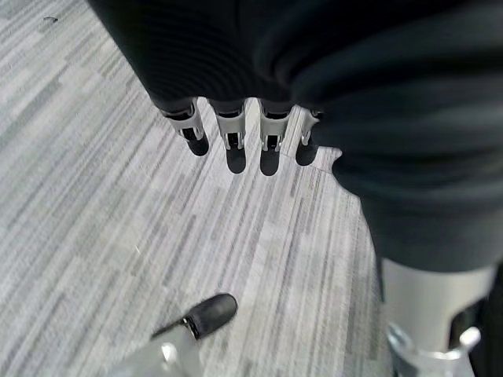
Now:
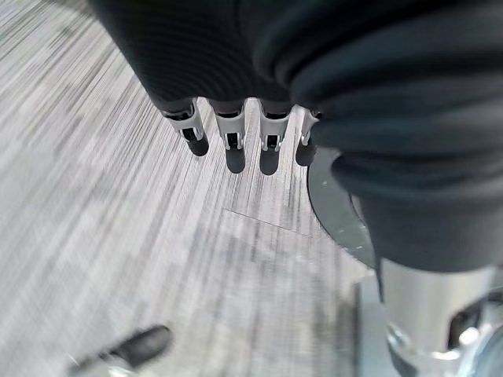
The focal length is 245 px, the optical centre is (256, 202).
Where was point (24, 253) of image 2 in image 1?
[110, 158]
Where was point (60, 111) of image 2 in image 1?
hidden
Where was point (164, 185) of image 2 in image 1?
hidden
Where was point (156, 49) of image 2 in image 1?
on the gripper
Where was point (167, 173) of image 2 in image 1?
hidden
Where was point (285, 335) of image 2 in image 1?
[326, 265]
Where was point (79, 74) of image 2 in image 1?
hidden
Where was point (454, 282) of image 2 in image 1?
on the gripper
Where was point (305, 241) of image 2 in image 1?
hidden
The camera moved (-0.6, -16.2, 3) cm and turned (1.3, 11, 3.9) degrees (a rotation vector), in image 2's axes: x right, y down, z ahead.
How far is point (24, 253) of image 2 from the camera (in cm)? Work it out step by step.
Same point in image 1: (110, 158)
Lens distortion: small
With the camera's turn undone = (110, 158) rotated by (-1.3, -11, -3.9) degrees = (35, 171)
Shift in y = 171 − 253 = -82 px
Pixels from centre = 171 − 202 = -31 px
Depth = (focal length × move down − pixels from centre × move ahead) ÷ shift = (245 × (-16.2) − (-31) × 3) ÷ (-82) = (-3969 − (-93)) ÷ (-82) = -3876 ÷ (-82) = 47.3 cm
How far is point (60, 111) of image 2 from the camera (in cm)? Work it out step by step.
Same point in image 1: hidden, so can't triangulate
Estimated depth ≈ 60.1 cm
